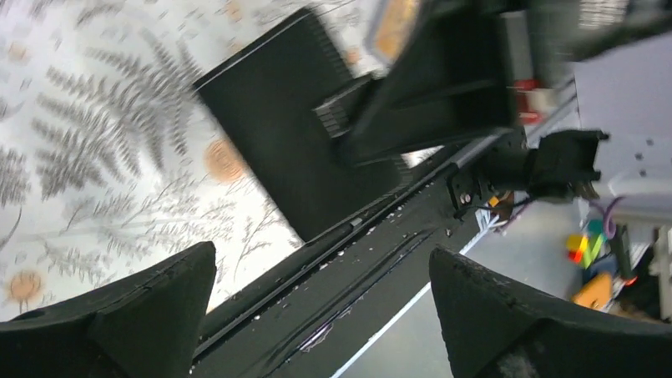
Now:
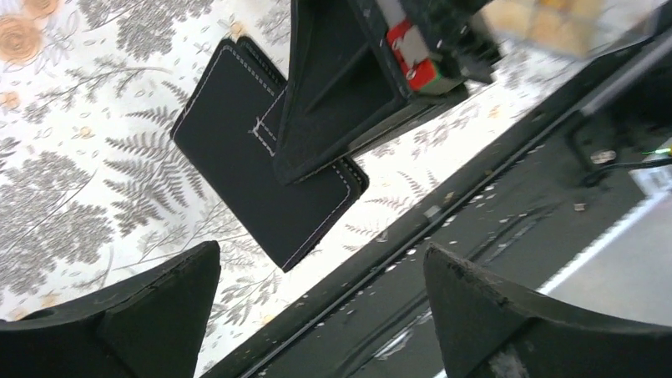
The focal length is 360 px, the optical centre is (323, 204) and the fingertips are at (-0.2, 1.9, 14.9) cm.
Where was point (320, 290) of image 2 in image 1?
[255, 285]
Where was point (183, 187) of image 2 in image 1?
[140, 152]
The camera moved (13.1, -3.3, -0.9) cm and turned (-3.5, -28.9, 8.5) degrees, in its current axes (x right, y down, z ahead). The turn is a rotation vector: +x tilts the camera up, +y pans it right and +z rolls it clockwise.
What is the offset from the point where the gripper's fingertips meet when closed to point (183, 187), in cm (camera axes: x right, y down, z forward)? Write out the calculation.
In image 1: (140, 152)
Lens distortion: small
Corrected for the turn = (140, 152) rotated by (3.5, 28.9, -8.5) degrees = (328, 148)
Shift in x = 328 − 183 = 145 px
Pixels from centre = 328 − 323 = 5 px
Depth = (focal length × move right − pixels from centre × move ahead) / shift = (360 × 13.1 − 5 × (-0.9)) / 145 = (4716 − (-4.5)) / 145 = 4720.5 / 145 = 32.6 cm
Right of the camera = (x − centre x) × depth / focal length = (183 − 323) × 32.6 / 360 = -12.7 cm
Down from the camera = (y − centre y) × depth / focal length = (187 − 204) × 32.6 / 360 = -1.5 cm
From the fingertips = (right, down, depth) − fingertips = (-12.7, -1.5, 32.6) − (-0.2, 1.9, 14.9) = (-12.5, -3.4, 17.7) cm
Would closing now pinch that exact spot? no
